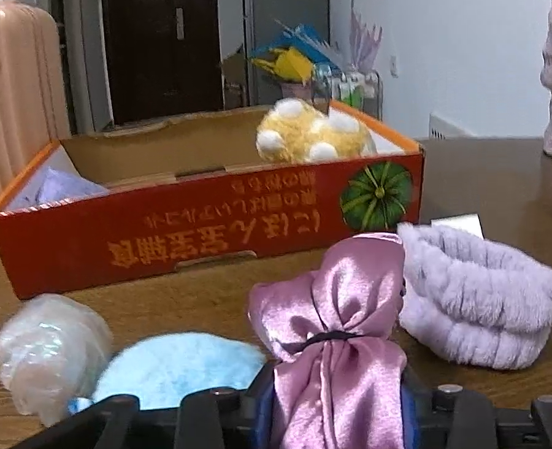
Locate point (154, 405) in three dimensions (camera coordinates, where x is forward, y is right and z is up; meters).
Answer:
(0.164, -0.049, -0.068)

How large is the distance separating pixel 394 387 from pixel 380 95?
2007 millimetres

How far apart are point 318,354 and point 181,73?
15.375 ft

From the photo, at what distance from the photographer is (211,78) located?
4.498m

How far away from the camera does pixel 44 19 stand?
1.481 feet

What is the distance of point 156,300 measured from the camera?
0.964 feet

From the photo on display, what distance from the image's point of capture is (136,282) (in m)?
0.316

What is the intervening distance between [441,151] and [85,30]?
155.58 inches

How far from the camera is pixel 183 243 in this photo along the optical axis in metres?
0.313

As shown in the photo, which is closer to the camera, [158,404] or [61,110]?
[158,404]

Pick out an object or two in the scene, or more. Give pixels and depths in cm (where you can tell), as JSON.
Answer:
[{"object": "clear crinkly bag", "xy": [45, 348]}, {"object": "red box", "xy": [217, 229], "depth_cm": 31.4}, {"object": "yellow plush toy", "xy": [309, 132], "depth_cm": 34.8}, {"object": "blue fluffy puff", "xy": [174, 370], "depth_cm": 17.8}, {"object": "purple fuzzy band", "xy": [481, 302]}, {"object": "pink satin bow", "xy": [333, 339], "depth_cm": 13.4}]

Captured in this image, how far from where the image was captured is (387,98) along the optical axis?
6.255ft

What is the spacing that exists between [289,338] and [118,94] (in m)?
4.784

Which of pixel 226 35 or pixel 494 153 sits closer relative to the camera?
pixel 494 153

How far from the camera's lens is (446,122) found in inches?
53.75

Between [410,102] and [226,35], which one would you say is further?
[226,35]

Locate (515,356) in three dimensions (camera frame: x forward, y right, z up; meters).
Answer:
(0.197, 0.117, -0.065)

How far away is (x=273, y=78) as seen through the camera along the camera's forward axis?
2777 mm
